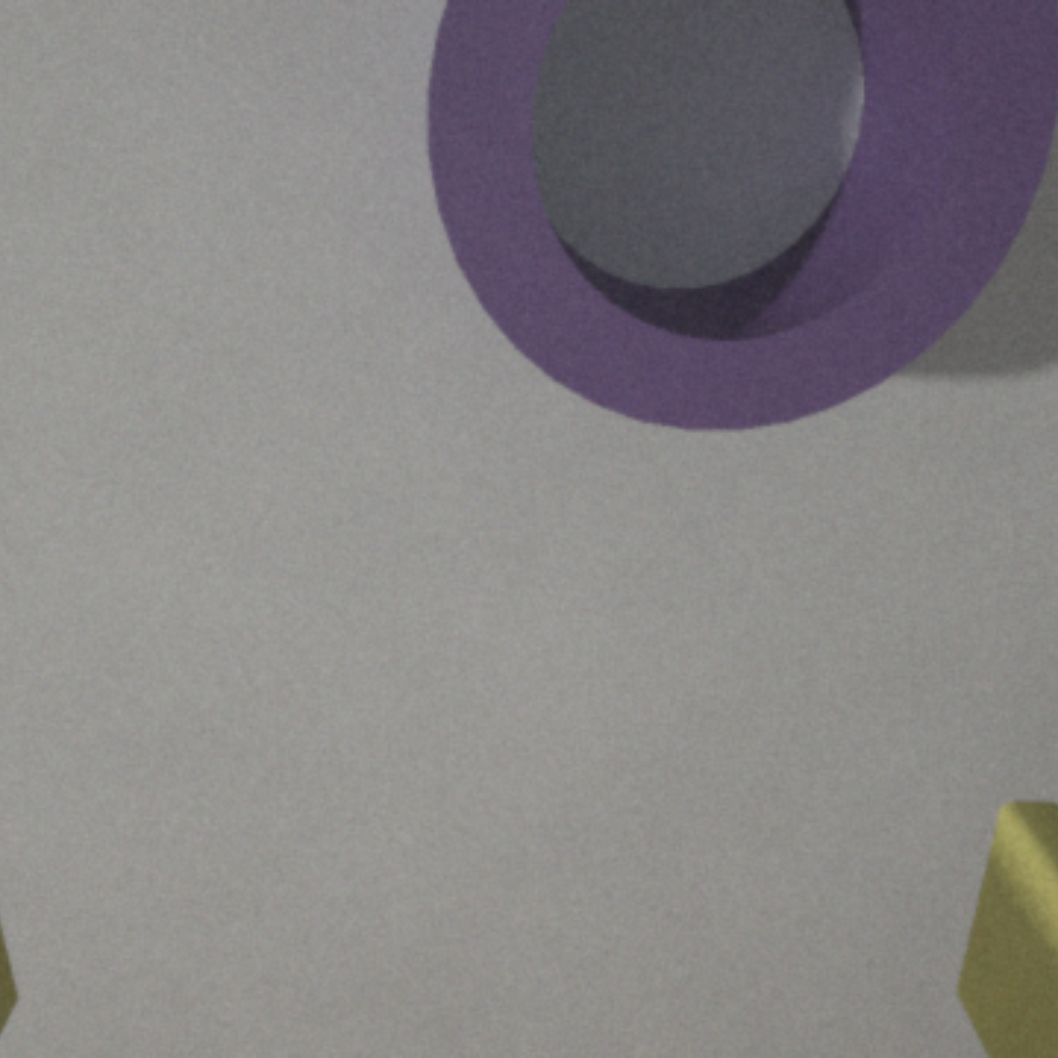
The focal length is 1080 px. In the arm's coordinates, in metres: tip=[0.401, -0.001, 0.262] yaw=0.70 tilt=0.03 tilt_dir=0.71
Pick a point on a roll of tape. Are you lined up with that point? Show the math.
Roll of tape: at (818, 295)
Spot straight below the gripper: (464, 343)
Gap right in the picture ≈ 0.071 m
Gap up in the picture ≈ 0.019 m
Picture right, in the arm's axes = (cos(yaw), sin(yaw)) = (cos(0.70), sin(0.70)) = (0.765, 0.644)
Picture up, in the arm's axes = (-sin(yaw), cos(yaw)) = (-0.644, 0.765)
Move = gap right × picture right + gap up × picture up = 0.071 × (0.765, 0.644) + 0.019 × (-0.644, 0.765) = (0.042, 0.060) m
New position = tip + move = (0.401, -0.001) + (0.042, 0.060) = (0.443, 0.059) m
Distance to move = √(0.042² + 0.060²) = 0.073 m
Lined up (within 0.02 m)? 0.073 ≥ 0.02, so no
